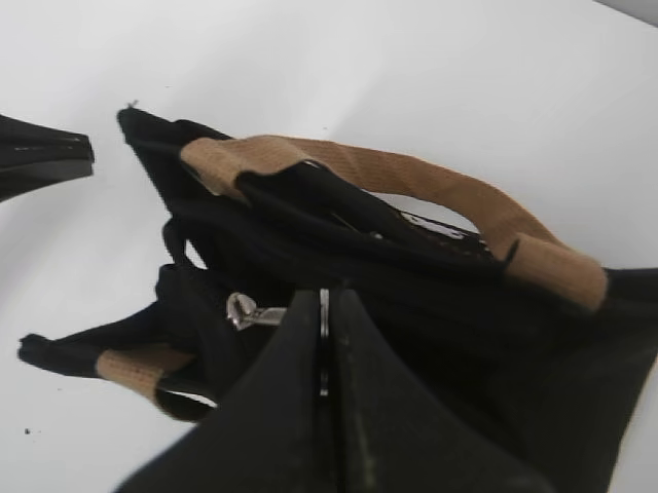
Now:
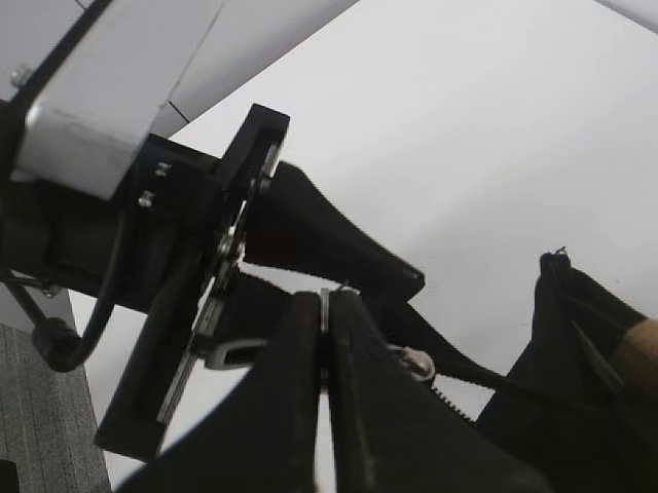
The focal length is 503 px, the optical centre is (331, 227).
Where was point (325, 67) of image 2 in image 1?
out of view
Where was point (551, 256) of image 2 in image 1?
[127, 111]
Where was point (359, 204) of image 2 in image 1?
[108, 123]
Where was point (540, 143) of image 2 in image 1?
[249, 18]
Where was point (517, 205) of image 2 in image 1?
[242, 83]
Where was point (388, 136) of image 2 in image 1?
[118, 46]
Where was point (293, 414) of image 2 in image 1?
on the gripper
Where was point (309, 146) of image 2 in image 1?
[48, 77]
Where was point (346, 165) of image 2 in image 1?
[88, 87]
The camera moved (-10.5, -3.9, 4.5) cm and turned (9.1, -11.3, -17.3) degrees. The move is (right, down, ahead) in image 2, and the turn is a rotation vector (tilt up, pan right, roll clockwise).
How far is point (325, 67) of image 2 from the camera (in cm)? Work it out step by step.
In image 1: out of view, so can't triangulate
Estimated depth ≈ 53.9 cm
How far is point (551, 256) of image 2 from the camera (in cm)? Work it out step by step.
In image 1: (127, 111)
Lens distortion: small
Corrected for the turn = (127, 111) rotated by (-9.1, 11.3, 17.3) degrees = (266, 159)
Disparity in x = 266 - 551 = -285 px
Pixels from centre = 266 - 331 = -65 px
Depth = (focal length × move right - pixels from centre × move ahead) / disparity = (503 × (-10.5) - (-65) × 4.5) / (-285) = (-5281.5 - (-292.5)) / (-285) = -4989 / (-285) = 17.5 cm
